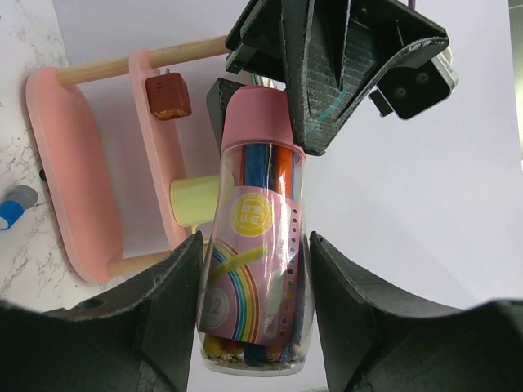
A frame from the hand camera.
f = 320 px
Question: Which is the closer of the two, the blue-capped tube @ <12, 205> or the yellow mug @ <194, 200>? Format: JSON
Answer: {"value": "blue-capped tube"}

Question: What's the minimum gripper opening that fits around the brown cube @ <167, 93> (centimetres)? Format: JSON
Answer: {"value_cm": 6.3}

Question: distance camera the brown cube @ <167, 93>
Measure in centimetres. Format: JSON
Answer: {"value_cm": 50.3}

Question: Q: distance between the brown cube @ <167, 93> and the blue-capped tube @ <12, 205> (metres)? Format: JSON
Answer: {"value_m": 0.264}

